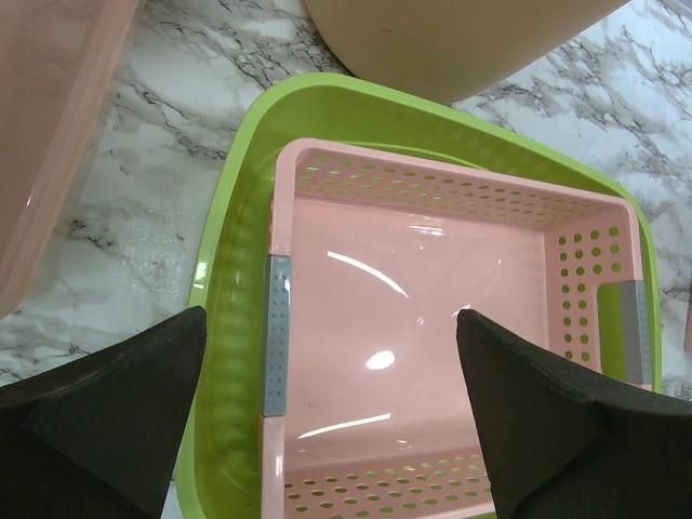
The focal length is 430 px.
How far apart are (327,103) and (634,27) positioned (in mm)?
490

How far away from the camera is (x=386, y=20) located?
0.272 meters

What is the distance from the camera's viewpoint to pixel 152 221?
27.3 cm

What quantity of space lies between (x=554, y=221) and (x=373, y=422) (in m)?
0.235

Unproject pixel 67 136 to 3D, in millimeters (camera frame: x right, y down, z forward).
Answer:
(-107, -49, 159)

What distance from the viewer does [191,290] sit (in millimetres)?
205

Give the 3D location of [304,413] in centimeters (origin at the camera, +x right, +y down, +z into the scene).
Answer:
(-3.2, 10.4, 29.6)

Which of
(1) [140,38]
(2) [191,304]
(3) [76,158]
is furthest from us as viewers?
(1) [140,38]

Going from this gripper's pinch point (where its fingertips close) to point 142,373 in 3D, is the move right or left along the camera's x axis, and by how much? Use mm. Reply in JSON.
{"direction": "left", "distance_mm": 44}

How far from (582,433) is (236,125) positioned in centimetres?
29.1

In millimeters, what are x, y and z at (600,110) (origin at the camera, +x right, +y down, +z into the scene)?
(283, -174, 473)

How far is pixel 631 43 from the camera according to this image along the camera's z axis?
0.513m

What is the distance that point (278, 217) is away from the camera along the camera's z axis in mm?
218

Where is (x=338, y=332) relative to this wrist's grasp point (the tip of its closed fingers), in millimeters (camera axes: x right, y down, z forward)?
(-1, 31, 164)

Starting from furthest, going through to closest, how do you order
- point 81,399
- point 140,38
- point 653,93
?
point 653,93 > point 140,38 > point 81,399

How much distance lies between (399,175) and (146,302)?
0.179 m

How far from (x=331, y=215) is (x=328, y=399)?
0.443 ft

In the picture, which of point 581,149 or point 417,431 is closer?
point 417,431

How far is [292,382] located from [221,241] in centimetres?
12.0

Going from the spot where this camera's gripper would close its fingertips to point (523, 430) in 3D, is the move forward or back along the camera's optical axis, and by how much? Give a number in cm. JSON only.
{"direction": "back", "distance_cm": 5.6}

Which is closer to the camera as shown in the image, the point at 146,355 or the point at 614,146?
the point at 146,355

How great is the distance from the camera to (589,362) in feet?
1.197

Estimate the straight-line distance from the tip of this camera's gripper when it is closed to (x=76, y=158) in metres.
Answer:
0.117

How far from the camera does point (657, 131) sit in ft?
1.684

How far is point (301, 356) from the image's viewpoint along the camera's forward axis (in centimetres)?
30.0

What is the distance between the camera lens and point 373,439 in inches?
12.41

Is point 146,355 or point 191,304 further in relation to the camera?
point 191,304
